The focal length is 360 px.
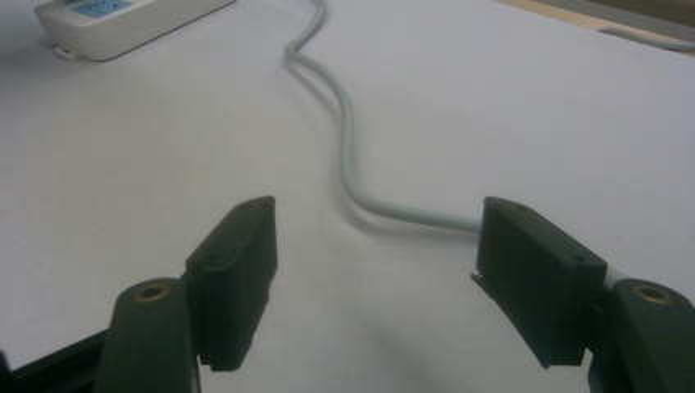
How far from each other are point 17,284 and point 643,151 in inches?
14.48

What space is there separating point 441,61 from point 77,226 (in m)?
0.28

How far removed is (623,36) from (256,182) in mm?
389

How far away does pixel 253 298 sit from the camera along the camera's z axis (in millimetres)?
79

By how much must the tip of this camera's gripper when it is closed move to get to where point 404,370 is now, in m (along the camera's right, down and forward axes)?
(0.015, 0.066, 0.034)

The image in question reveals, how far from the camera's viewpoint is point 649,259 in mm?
183

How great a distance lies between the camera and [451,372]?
14.7cm

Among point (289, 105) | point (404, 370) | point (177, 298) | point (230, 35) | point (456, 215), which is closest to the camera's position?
point (177, 298)

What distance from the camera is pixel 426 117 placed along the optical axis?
0.25 meters

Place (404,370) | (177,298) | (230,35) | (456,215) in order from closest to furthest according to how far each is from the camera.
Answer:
(177,298), (404,370), (456,215), (230,35)

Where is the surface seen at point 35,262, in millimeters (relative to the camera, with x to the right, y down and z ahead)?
(-153, 33, 174)

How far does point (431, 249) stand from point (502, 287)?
9.2 cm

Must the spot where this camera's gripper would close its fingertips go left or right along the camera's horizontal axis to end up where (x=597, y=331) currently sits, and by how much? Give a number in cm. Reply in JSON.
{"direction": "right", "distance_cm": 4.1}

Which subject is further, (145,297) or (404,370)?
(404,370)

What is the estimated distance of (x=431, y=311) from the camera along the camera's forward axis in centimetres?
16.3

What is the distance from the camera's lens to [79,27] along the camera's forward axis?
269mm

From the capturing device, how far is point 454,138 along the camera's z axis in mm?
240

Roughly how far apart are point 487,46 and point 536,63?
0.04 m

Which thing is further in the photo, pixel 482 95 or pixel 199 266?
pixel 482 95

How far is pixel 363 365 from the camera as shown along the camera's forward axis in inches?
5.81

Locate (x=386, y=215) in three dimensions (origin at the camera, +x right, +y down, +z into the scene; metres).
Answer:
(0.021, 0.010, 0.193)

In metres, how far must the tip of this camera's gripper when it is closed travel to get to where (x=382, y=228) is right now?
0.08

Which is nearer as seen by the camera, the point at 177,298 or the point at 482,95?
the point at 177,298

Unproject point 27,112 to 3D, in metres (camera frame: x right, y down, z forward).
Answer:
(-0.224, -0.059, 0.248)

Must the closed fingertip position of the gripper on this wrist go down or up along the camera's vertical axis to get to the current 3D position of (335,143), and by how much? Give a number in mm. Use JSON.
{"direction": "up", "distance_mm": 41}

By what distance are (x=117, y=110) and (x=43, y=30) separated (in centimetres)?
16.1

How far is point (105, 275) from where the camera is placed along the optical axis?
0.560 feet
